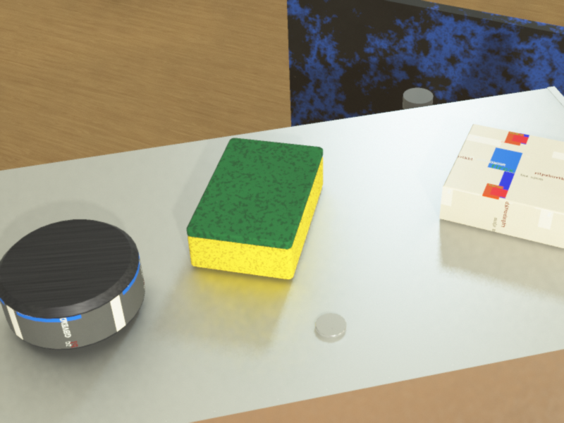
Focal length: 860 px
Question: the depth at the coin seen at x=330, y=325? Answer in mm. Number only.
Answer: 509

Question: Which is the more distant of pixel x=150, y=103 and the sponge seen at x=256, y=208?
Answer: pixel x=150, y=103

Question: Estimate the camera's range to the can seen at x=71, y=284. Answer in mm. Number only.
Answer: 496

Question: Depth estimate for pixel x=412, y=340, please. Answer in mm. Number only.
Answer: 501

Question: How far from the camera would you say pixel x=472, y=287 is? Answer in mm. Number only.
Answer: 532

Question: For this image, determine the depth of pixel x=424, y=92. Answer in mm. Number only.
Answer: 873

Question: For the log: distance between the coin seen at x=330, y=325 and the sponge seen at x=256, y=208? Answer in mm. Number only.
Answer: 91

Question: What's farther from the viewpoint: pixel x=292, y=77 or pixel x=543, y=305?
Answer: pixel x=292, y=77

